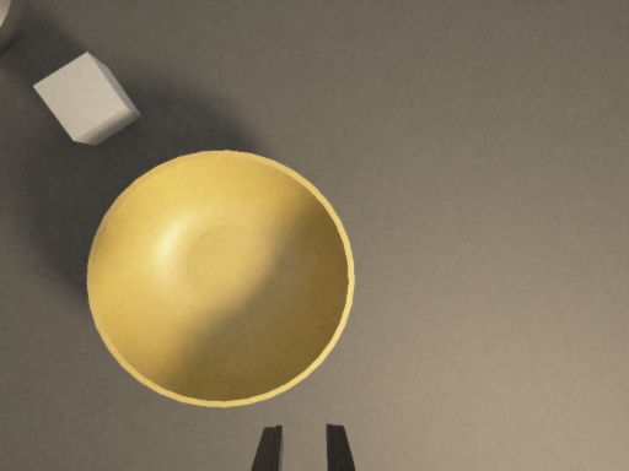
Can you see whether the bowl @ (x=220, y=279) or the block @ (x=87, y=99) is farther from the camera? bowl
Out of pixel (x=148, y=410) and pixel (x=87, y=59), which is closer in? pixel (x=87, y=59)
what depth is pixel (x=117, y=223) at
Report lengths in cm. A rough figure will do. 21
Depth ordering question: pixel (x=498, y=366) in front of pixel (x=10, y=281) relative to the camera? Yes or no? no
